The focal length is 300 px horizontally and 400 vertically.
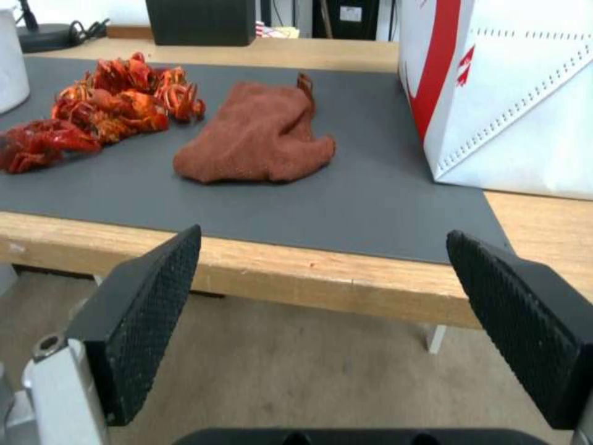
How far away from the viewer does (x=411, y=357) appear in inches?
41.79

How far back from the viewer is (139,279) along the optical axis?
82 mm

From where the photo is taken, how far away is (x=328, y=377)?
101.4cm

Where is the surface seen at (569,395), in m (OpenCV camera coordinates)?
(0.065, 0.030, 0.073)

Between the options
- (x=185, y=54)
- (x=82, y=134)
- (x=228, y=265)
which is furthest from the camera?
(x=185, y=54)

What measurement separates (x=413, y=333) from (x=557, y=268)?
0.99 m

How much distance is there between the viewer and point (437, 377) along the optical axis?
101.1 cm

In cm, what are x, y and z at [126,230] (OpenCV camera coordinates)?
(-13.6, 0.2, 23.5)

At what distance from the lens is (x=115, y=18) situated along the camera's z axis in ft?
2.64

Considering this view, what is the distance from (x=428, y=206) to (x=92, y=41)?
871 millimetres

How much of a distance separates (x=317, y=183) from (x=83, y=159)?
24.7 cm

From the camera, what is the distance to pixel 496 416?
0.93 meters

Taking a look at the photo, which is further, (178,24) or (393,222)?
(178,24)

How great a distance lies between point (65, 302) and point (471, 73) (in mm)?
1513

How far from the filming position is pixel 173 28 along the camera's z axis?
70.5 centimetres

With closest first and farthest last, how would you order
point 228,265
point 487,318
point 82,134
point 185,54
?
point 487,318
point 228,265
point 82,134
point 185,54

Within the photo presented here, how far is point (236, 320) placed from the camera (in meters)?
1.16

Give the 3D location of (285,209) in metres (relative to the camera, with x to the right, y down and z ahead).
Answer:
(-0.011, -0.011, 0.253)

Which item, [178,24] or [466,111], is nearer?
[466,111]

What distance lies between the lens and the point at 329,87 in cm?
48.6

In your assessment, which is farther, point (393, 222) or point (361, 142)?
point (361, 142)

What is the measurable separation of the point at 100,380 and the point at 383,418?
100.8 cm

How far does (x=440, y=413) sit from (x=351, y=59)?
83.8 cm
